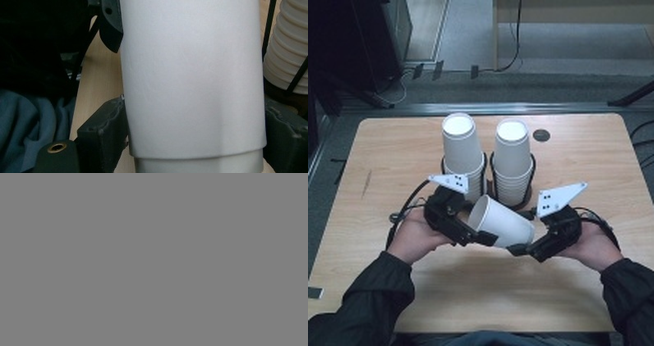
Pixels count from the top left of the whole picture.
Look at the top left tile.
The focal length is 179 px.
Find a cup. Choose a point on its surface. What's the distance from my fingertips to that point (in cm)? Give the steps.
Where the fingertips would meet: at (187, 108), depth ≈ 11.2 cm
Cup: at (193, 91), depth ≈ 6.6 cm
Forward = object depth - fingertip depth = 6.6 - 11.2 = -4.6 cm
Right of the fingertips ≈ -0.2 cm
Down from the fingertips ≈ -0.9 cm
Total distance = √(forward² + right² + down²) = √((-4.6)² + (-0.2)² + (-0.9)²) = 4.7 cm
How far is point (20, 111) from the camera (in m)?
0.238
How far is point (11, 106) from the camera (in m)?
0.233
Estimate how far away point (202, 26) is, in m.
0.065
